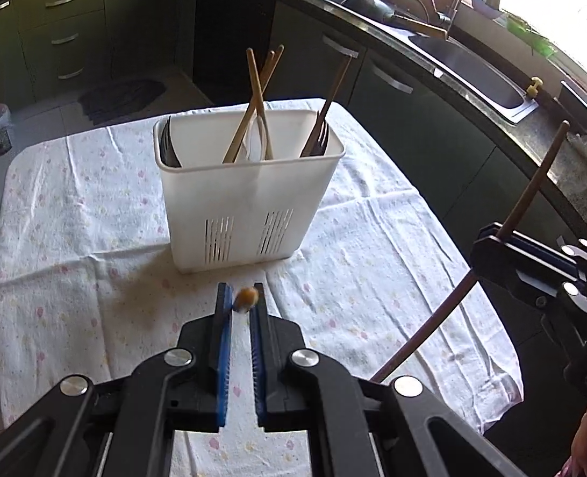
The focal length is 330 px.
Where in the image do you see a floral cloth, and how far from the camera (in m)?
(70,205), 0.340 m

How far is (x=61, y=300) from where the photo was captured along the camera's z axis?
0.911ft

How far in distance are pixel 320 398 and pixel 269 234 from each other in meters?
0.250

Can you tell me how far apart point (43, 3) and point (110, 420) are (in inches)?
71.42

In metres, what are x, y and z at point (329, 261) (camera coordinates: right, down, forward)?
(0.042, 0.027, 0.388)

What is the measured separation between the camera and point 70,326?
0.267 m

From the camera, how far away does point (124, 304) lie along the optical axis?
0.298m

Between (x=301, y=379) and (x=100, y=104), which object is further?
(x=100, y=104)

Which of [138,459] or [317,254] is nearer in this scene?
[138,459]

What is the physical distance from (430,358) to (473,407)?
0.091 metres

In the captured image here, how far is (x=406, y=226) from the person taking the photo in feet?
1.476

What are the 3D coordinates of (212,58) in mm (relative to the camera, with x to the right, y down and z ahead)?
(-363, -859, 1378)

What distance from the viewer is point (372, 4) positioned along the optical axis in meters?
0.865

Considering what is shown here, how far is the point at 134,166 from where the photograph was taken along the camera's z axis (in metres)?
0.401

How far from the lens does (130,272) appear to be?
318 mm

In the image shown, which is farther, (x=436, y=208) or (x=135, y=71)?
(x=135, y=71)

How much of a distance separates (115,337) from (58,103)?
1.830m

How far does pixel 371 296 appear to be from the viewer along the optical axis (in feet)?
1.224
